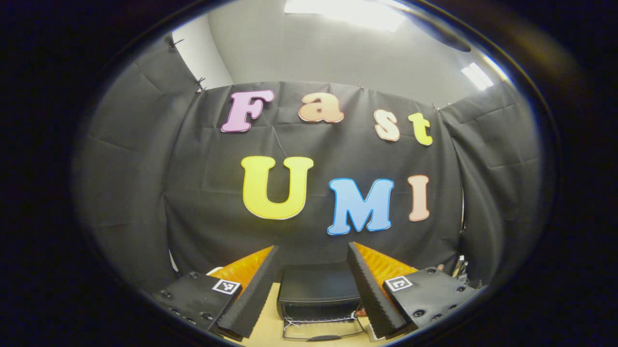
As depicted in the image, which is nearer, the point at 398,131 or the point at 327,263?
the point at 327,263

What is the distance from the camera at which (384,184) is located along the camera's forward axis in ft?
2.396

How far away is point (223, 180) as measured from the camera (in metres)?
0.684

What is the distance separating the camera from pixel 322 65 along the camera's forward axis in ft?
5.649

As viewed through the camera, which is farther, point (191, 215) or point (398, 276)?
point (191, 215)

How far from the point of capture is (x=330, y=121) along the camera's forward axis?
779 millimetres

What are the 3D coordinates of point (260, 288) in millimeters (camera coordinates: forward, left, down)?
(77, 34, 89)

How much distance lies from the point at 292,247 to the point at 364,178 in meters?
0.522

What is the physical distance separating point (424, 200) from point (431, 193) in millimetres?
87

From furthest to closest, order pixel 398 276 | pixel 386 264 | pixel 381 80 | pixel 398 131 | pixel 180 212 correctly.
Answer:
pixel 381 80, pixel 398 131, pixel 180 212, pixel 386 264, pixel 398 276

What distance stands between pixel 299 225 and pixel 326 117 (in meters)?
0.647

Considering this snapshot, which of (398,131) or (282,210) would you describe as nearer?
(282,210)

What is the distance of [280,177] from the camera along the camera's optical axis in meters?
0.719

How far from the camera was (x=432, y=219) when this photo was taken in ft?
2.284

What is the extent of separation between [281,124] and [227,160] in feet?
1.174

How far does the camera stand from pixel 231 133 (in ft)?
2.442

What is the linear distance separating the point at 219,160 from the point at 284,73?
6.979 feet

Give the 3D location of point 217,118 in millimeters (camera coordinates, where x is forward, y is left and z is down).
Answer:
(748, 549, -392)

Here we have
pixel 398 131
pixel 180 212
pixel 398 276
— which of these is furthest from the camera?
pixel 398 131

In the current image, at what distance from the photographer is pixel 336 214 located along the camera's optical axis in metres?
0.697

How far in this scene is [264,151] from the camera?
2.428ft

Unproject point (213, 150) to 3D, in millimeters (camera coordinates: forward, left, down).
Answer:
(708, 518, -158)

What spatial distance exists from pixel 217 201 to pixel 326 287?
646 millimetres
